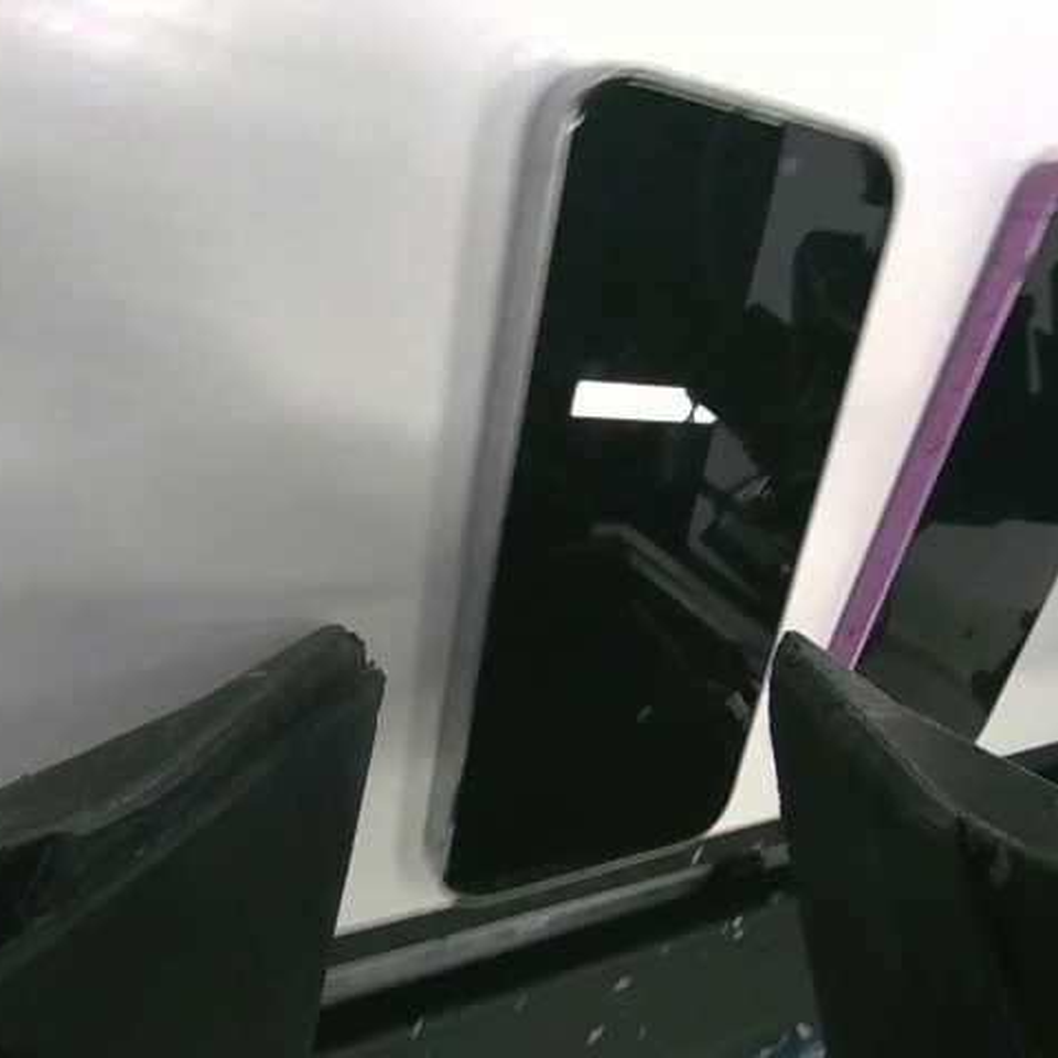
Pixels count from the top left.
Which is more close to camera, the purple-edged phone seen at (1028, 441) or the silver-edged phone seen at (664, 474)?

The silver-edged phone.

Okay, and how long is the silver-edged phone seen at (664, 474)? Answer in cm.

14.0 centimeters.

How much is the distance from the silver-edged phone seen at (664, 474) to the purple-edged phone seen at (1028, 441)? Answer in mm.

106 millimeters.

